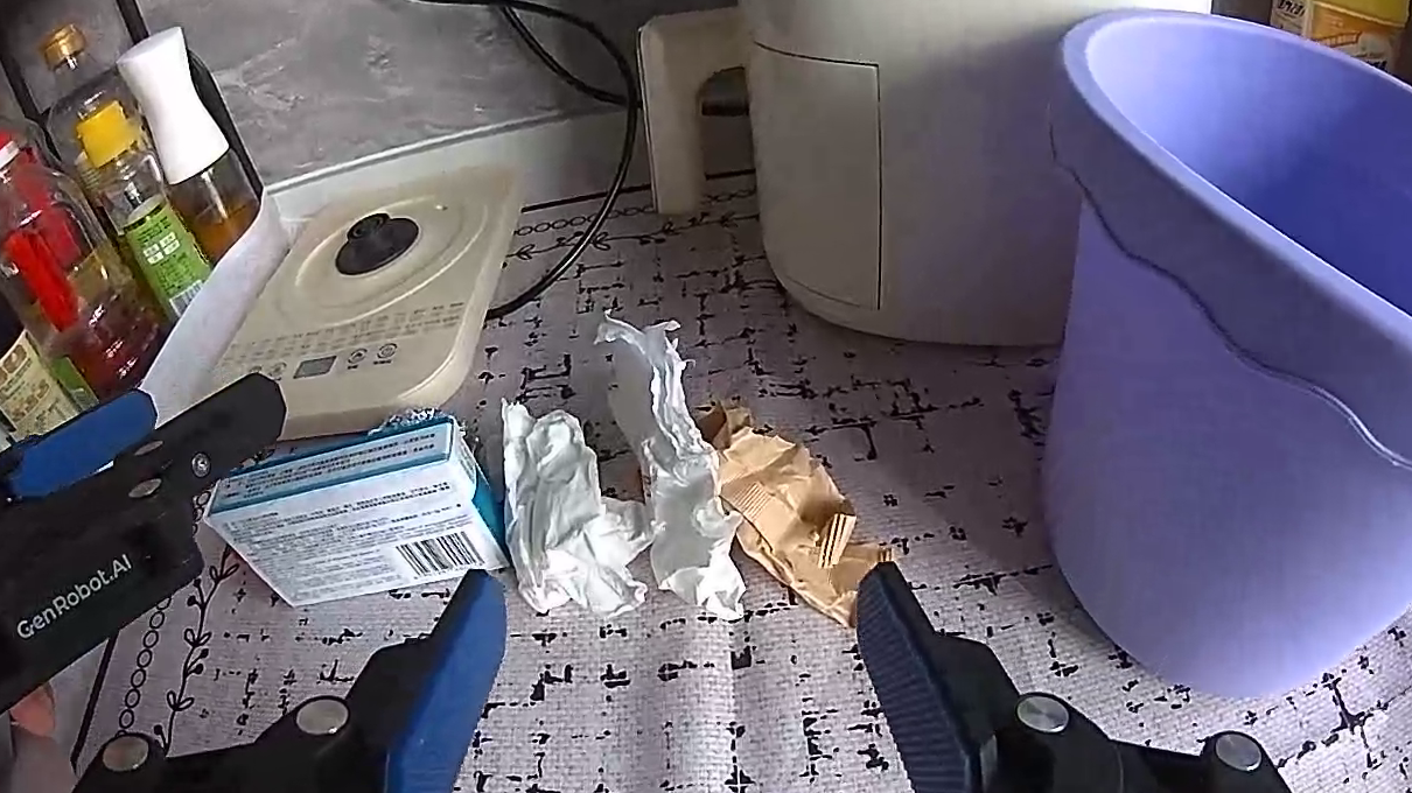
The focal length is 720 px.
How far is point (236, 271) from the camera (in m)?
0.428
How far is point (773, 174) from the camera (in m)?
0.303
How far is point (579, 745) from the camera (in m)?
0.213
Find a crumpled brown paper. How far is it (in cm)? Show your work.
Pixel: (782, 511)
Edges: (742, 551), (827, 471)
Size in pixels = √((827 − 742)² + (551 − 471)²) = 117 px
True size ≈ 3.9 cm
Distance = focal length × true size / size in pixels = 720 × 3.9 / 117 = 24.0 cm
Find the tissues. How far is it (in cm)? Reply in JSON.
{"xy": [570, 528], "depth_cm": 23.0}
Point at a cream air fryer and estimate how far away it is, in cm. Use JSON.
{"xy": [958, 34], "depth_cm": 20.6}
